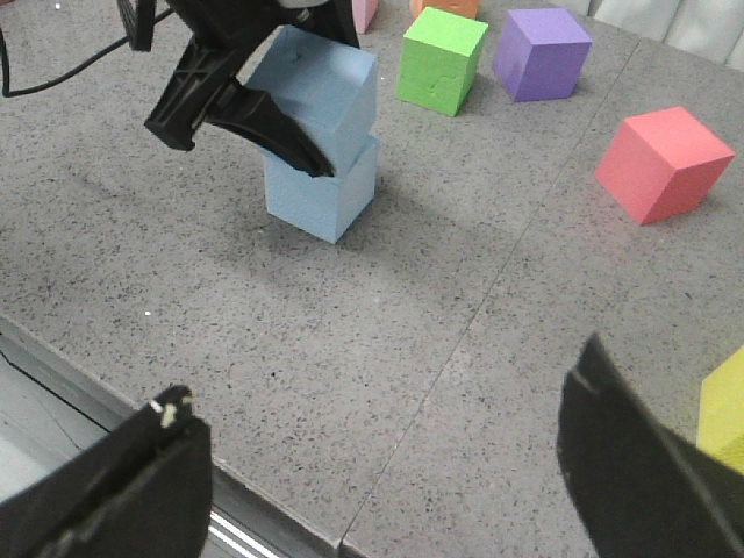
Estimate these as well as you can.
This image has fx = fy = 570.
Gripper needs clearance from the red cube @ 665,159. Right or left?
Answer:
left
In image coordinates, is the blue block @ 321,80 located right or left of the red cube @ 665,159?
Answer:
left
